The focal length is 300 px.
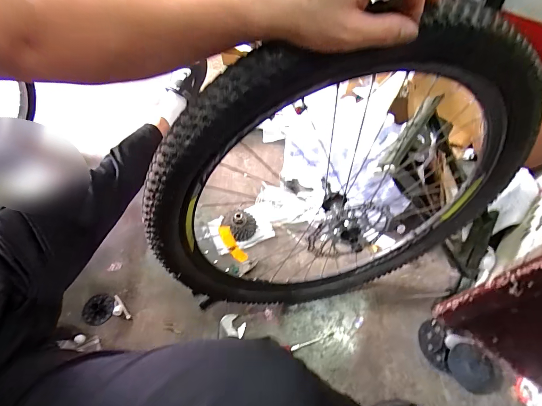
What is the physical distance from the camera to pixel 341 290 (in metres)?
0.808

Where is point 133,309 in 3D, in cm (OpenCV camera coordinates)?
(-35.0, 27.0, 75.3)

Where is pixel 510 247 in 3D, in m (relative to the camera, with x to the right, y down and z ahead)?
(0.648, 0.120, 0.853)

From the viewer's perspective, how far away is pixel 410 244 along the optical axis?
722mm

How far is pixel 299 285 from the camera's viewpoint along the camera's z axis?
2.456ft

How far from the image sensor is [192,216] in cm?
47.5

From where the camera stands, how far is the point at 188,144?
1.102 ft

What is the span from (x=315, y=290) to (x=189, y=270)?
36.3 cm

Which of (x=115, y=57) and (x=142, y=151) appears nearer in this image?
(x=115, y=57)

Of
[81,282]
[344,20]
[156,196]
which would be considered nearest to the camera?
[344,20]

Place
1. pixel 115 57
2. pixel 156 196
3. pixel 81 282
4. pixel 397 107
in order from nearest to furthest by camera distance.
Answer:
pixel 115 57 → pixel 156 196 → pixel 81 282 → pixel 397 107

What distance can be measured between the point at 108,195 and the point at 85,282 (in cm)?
27.1

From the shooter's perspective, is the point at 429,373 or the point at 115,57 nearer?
the point at 115,57

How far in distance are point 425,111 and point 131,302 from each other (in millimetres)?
892

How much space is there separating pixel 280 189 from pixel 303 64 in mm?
706

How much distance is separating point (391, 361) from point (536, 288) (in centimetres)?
34.2

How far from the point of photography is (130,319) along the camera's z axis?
742 millimetres

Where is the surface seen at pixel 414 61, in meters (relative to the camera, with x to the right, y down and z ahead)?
(0.161, -0.160, 0.346)

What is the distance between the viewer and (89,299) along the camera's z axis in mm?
759

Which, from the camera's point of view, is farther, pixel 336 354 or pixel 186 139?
pixel 336 354

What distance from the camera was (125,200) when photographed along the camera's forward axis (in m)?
0.697

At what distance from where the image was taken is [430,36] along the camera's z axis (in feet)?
1.069

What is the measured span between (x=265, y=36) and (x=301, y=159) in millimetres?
644
